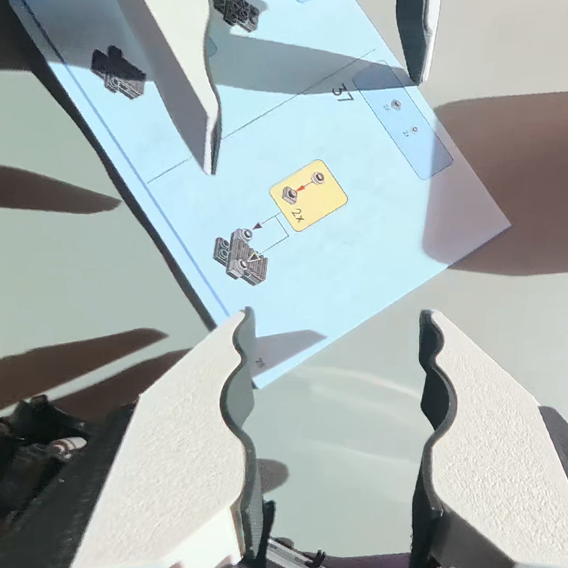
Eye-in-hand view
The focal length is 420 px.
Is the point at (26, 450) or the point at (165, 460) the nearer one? the point at (165, 460)
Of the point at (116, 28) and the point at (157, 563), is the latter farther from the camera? no
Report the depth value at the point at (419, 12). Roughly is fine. approx. 6 inches
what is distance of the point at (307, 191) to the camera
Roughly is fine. approx. 7 inches
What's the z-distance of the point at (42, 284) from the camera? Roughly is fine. approx. 7 inches
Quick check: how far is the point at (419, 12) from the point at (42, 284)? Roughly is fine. approx. 7 inches
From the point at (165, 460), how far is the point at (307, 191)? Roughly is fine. approx. 5 inches
